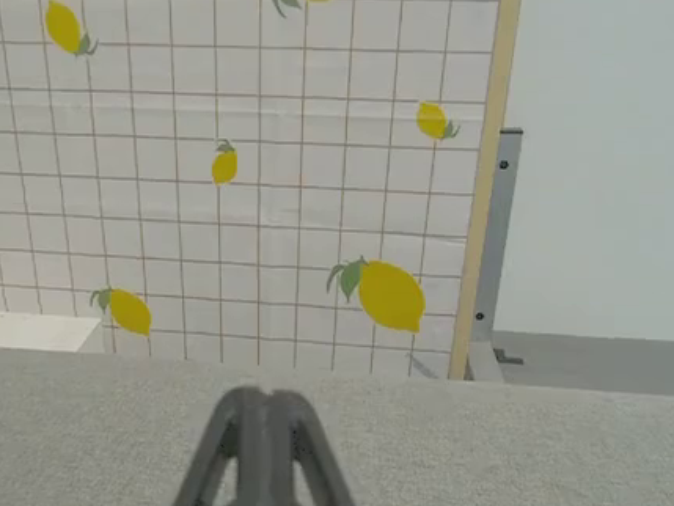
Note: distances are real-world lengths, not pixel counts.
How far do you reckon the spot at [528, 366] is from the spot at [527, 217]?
approximately 22.4 cm

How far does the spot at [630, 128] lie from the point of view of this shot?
approximately 103.3 cm

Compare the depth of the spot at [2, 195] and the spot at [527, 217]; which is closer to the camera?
the spot at [2, 195]

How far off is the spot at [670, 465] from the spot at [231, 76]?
approximately 63.2 cm

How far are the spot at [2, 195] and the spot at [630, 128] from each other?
approximately 78.8 cm

